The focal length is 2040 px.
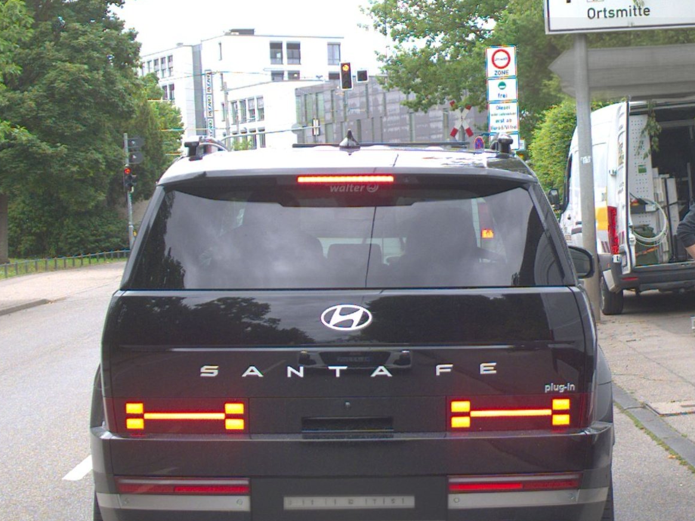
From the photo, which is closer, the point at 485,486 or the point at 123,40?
the point at 485,486

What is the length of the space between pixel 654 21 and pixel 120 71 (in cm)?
3750

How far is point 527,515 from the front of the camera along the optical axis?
668 centimetres

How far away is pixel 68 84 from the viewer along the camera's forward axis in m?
59.7

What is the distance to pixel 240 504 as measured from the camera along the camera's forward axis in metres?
6.68

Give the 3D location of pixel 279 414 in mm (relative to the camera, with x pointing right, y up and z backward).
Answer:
(-219, -496, -6637)

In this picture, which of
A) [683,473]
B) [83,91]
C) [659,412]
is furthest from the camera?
[83,91]

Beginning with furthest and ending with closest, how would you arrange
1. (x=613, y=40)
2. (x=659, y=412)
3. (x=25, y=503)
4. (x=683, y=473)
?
(x=613, y=40), (x=659, y=412), (x=683, y=473), (x=25, y=503)

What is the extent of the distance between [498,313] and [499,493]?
1.94 ft

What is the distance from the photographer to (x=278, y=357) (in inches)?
262

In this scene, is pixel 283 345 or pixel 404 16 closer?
pixel 283 345

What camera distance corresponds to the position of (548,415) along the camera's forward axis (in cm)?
674

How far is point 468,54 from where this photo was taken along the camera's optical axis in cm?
6252

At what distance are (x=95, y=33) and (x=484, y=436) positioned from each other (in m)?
54.1

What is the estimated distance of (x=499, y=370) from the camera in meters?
6.67

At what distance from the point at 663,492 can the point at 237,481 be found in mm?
4499

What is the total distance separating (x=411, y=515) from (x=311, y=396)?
0.51 m

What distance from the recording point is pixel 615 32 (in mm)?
23917

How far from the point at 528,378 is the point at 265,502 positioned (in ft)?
3.09

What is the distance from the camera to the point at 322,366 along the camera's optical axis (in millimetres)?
6542

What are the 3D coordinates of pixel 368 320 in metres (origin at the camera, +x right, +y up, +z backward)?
(0.07, -0.19, -6.61)

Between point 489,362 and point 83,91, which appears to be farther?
point 83,91

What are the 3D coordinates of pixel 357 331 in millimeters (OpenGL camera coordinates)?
(30, -227, -6613)
